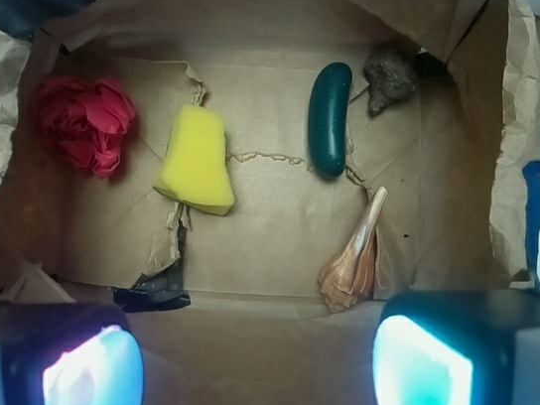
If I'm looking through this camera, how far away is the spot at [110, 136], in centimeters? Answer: 18.8 centimeters
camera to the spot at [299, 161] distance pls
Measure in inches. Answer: 8.8 inches
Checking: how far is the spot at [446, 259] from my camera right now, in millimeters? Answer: 210 millimeters
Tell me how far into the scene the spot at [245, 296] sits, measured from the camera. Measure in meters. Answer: 0.220 meters
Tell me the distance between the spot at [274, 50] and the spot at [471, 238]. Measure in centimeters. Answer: 17.3 centimeters
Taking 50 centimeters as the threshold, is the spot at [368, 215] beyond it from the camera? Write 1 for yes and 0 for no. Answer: 0
